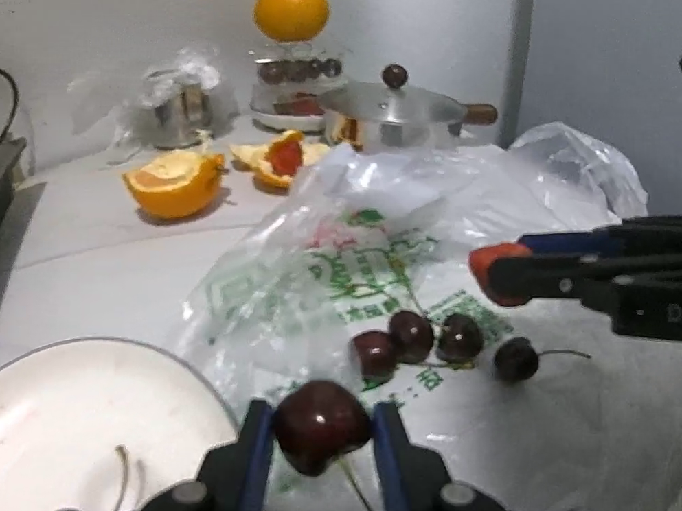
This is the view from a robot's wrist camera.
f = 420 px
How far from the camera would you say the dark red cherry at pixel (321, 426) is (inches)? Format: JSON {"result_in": 4.4}
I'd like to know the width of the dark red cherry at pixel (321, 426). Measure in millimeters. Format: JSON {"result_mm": 26}
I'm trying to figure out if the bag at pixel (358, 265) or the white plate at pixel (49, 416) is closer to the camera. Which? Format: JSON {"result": "white plate"}
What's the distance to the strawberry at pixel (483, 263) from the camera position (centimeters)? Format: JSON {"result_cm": 17.9}
